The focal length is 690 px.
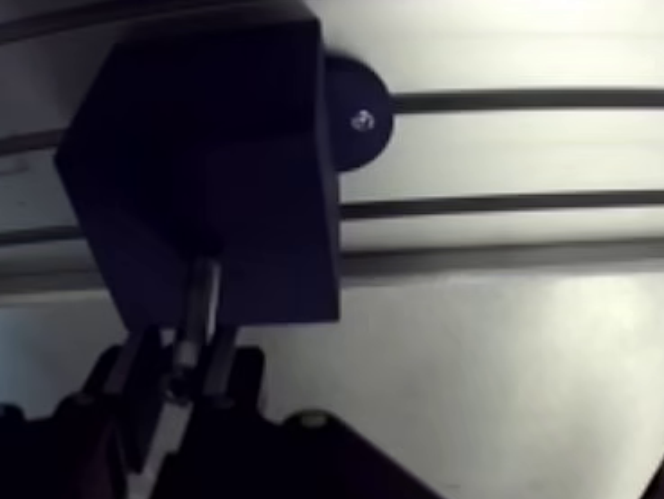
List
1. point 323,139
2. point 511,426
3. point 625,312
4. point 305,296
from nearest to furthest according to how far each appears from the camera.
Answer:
point 323,139 → point 305,296 → point 625,312 → point 511,426

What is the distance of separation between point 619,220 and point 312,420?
20.9cm

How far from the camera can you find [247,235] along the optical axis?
200 millimetres

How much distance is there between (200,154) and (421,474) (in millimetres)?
301

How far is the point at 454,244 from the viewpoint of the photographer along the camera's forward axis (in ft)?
0.972

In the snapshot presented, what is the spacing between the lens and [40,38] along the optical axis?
0.228 meters

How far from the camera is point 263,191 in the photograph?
18.9cm

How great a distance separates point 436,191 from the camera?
276 millimetres

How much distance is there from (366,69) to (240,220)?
0.254ft

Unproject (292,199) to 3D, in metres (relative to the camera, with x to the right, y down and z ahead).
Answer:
(-0.011, -0.014, 0.191)

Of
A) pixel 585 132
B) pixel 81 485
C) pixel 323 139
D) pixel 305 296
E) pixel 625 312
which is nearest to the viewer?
pixel 81 485

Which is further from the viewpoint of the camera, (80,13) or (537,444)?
(537,444)

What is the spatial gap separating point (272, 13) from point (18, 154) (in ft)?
0.403

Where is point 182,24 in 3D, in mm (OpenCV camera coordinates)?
(-51, -78, 226)

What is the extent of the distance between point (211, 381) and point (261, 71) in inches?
3.93

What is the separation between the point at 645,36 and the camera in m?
0.224

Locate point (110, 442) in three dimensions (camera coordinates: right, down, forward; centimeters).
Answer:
(-4.3, 3.8, 12.7)

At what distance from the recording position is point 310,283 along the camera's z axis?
8.33 inches

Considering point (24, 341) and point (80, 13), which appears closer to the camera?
point (80, 13)

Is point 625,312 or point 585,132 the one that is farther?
point 625,312

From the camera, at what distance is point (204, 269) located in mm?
196

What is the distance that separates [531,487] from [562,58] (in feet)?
0.991

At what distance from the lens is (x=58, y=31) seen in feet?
0.745
